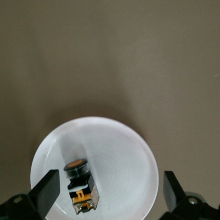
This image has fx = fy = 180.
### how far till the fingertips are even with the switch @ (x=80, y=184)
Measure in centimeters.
The switch @ (x=80, y=184) is 7 centimeters ahead.

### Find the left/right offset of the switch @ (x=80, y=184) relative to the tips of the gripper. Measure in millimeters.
48 millimeters to the left to line up with the switch @ (x=80, y=184).

